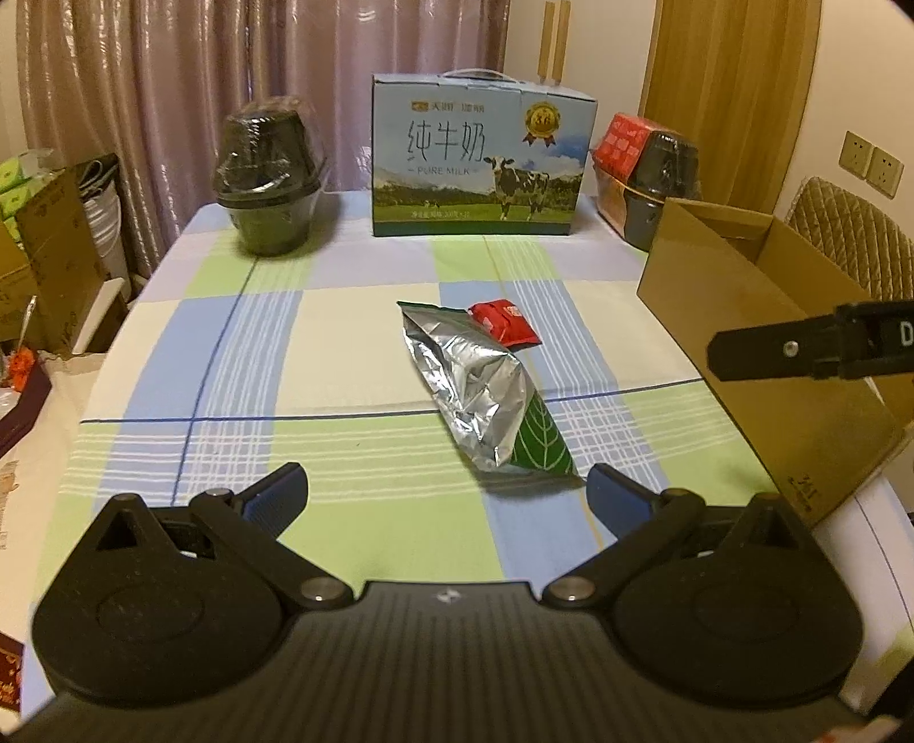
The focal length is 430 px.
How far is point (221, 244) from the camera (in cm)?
49.3
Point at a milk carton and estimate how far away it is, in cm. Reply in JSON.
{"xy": [480, 166], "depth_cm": 47.7}
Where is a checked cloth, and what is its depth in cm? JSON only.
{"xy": [320, 355], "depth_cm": 36.2}
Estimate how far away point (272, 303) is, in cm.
40.9
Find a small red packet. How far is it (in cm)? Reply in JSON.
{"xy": [506, 323], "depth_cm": 38.4}
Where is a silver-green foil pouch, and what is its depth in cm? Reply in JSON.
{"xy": [486, 389], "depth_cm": 28.5}
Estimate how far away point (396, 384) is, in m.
0.34
